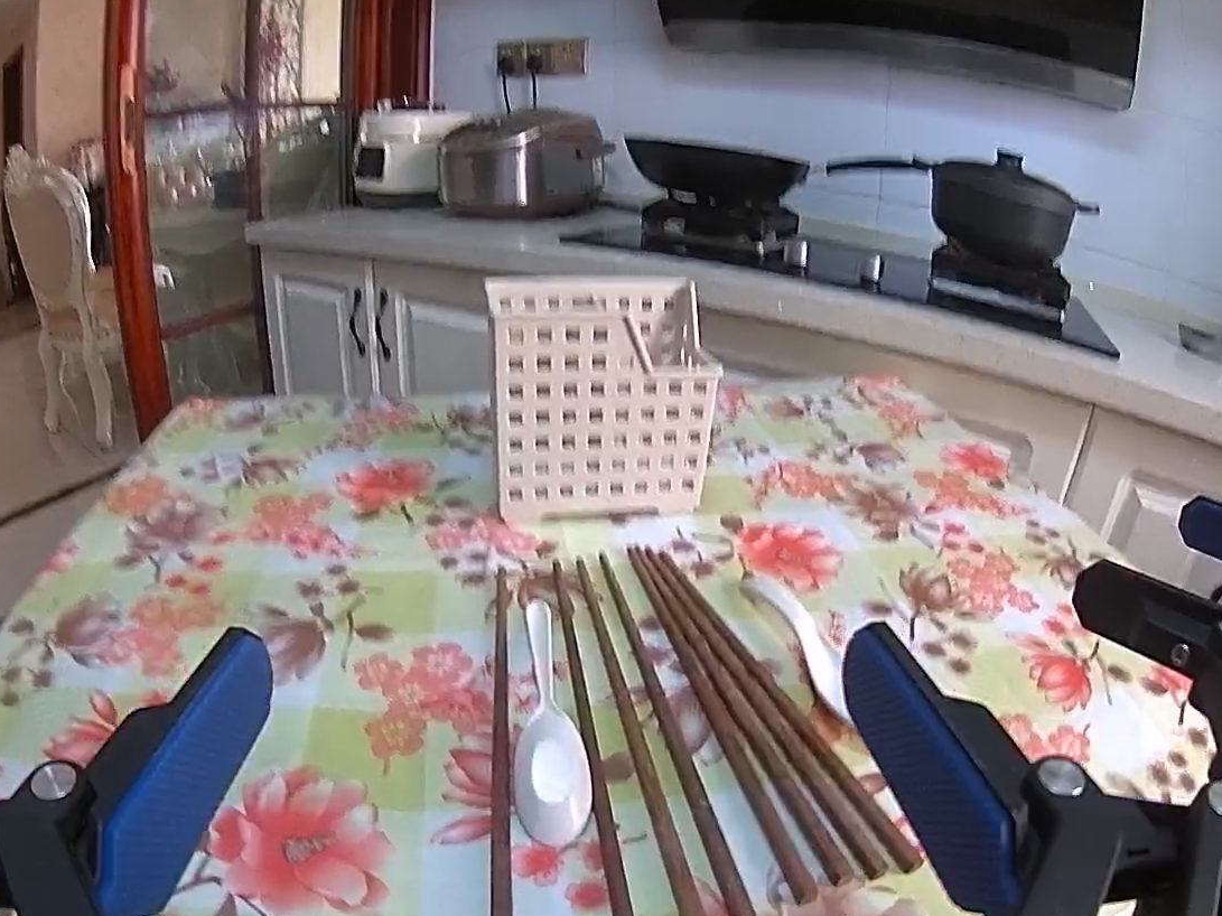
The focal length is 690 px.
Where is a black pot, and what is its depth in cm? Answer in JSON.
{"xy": [1004, 213], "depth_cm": 75.4}
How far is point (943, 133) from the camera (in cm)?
106.0
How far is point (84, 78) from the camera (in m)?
3.522
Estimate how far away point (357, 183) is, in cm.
147.3
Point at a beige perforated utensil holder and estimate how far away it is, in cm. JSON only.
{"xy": [600, 409], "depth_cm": 43.7}
